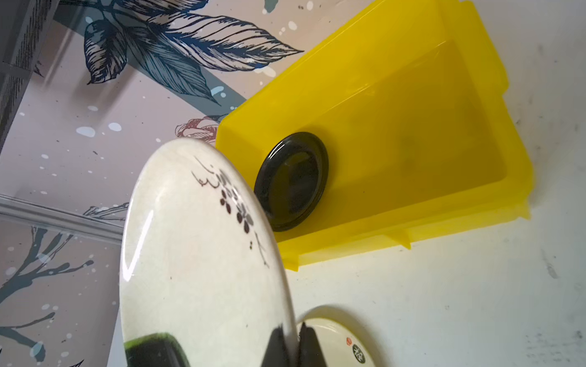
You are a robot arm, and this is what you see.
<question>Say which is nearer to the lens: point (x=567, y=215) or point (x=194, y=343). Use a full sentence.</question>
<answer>For point (x=567, y=215) versus point (x=194, y=343), closer to the camera is point (x=194, y=343).</answer>
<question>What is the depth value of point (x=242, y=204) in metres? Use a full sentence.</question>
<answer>From where the picture was taken, point (x=242, y=204) is about 0.109 m away.</answer>
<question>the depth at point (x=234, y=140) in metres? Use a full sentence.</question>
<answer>The distance between the camera and point (x=234, y=140) comes out to 0.480 m.</answer>
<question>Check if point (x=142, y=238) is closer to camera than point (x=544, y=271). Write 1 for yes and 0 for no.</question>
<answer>1</answer>
